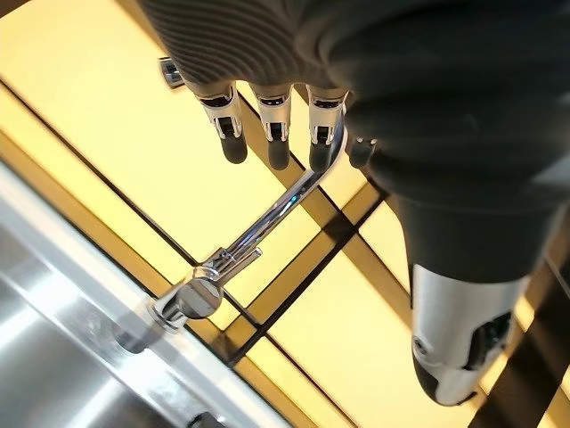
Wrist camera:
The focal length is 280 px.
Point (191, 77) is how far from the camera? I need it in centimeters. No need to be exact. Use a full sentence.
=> The distance between the lens and point (191, 77) is 8 cm.
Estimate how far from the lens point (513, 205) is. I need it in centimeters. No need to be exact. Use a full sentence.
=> The range from the camera to point (513, 205) is 4 cm.
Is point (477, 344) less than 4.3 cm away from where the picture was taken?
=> Nope.
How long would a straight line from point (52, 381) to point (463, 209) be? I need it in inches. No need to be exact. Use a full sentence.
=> The segment joining point (52, 381) and point (463, 209) has a length of 12 in.
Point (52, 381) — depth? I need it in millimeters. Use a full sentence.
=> The distance between the lens and point (52, 381) is 214 mm.
